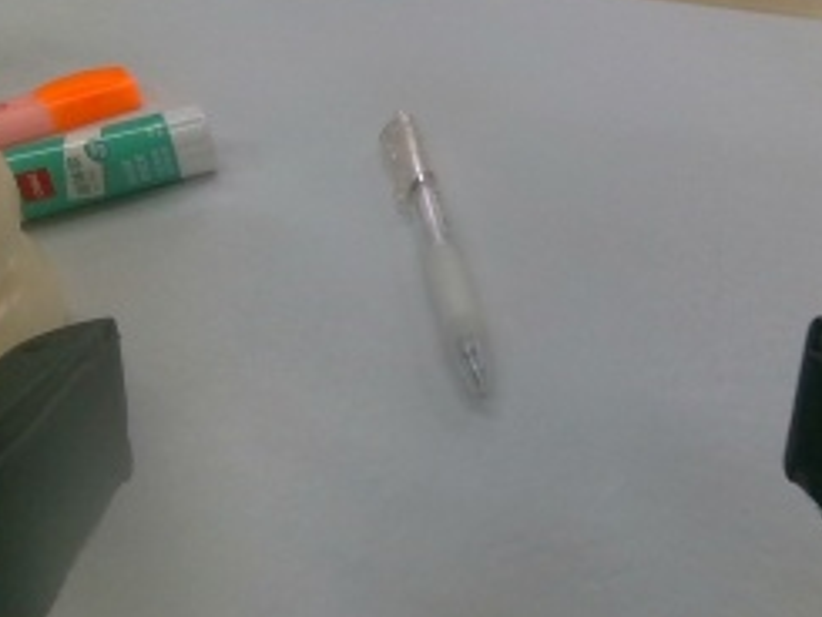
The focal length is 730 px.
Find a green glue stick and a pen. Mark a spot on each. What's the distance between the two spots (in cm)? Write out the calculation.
Green glue stick: at (139, 155), depth ≈ 25.8 cm
Pen: at (447, 283), depth ≈ 21.2 cm
Difference across the image ≈ 11.5 cm
Depth difference = 25.8 − 21.2 = 4.6 cm
Straight-line distance = √(difference across the image² + depth difference²) = √(11.5² + 4.6²) = 12.4 cm
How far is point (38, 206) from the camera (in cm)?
25.3
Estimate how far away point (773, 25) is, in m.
0.34
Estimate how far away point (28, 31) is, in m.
0.41
